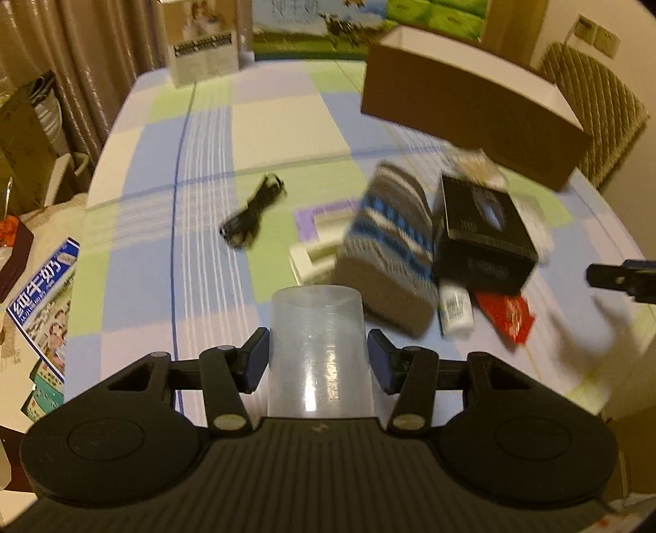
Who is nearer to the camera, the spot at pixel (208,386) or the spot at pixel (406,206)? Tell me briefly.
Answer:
That would be the spot at pixel (208,386).
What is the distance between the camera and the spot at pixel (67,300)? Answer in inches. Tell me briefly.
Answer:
Roughly 15.5 inches.
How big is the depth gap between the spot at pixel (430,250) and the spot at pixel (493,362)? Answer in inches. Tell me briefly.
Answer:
It's 6.8 inches farther away.
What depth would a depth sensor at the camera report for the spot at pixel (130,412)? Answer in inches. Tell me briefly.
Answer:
That's 2.2 inches.
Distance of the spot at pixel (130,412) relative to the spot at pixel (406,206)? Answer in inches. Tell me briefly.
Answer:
approx 9.7 inches
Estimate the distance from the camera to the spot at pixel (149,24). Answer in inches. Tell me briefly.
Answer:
Close to 34.2 inches.
